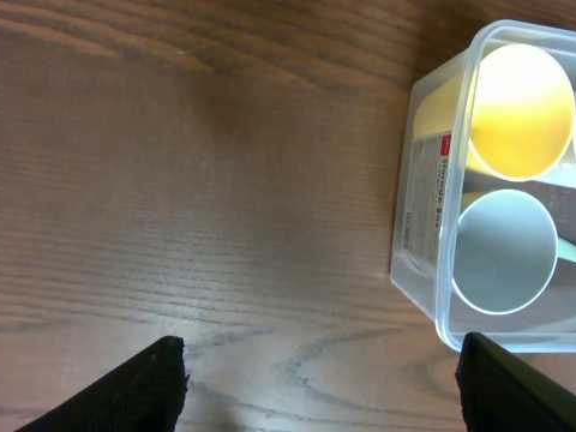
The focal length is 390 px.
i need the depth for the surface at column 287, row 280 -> 297 millimeters.
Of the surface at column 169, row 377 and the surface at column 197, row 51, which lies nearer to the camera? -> The surface at column 169, row 377.
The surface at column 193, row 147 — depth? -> 276 millimeters.
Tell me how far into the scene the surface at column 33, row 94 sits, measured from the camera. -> 257 millimeters.
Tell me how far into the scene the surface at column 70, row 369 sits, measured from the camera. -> 280 millimeters.
